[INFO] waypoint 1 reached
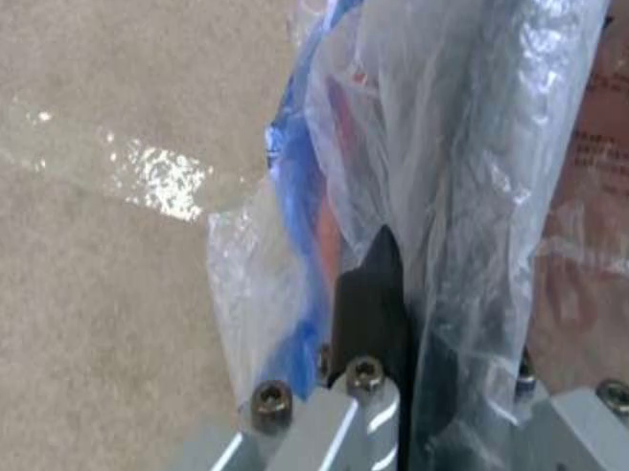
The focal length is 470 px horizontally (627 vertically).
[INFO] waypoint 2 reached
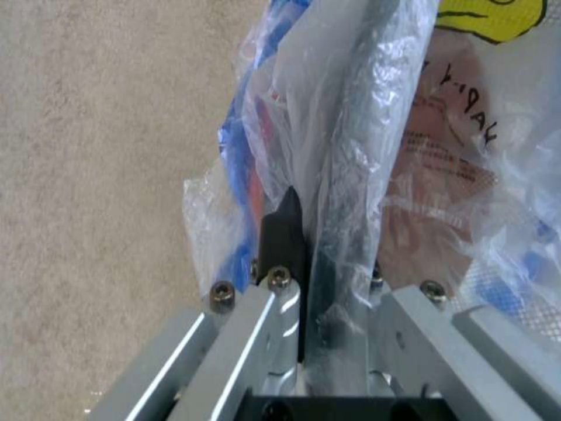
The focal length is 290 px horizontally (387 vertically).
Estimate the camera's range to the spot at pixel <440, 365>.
Roughly 6.4 centimetres from the viewpoint.
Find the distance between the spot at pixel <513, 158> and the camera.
About 19.0 centimetres.
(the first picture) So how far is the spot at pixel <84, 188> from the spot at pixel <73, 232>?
Close to 3.1 centimetres.
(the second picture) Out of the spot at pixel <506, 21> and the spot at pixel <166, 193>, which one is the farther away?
It's the spot at pixel <166, 193>.
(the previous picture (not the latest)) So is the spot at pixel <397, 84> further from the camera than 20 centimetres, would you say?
no
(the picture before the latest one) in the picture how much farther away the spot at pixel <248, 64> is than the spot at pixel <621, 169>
My estimate is 25.1 centimetres.
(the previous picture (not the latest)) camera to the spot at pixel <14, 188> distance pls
Looks like 42.8 centimetres.
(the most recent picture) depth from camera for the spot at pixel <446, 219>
It's 20.8 centimetres away.
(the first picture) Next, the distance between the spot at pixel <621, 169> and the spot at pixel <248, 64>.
~33.6 centimetres
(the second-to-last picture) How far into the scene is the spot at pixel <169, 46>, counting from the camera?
Maybe 44.2 centimetres.
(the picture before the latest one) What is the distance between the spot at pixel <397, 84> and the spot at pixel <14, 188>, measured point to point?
Somewhere around 41.6 centimetres.
